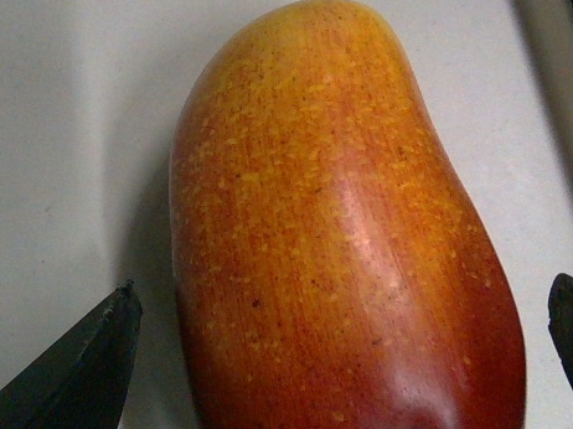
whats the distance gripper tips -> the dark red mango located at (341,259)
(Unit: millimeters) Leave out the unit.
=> 32
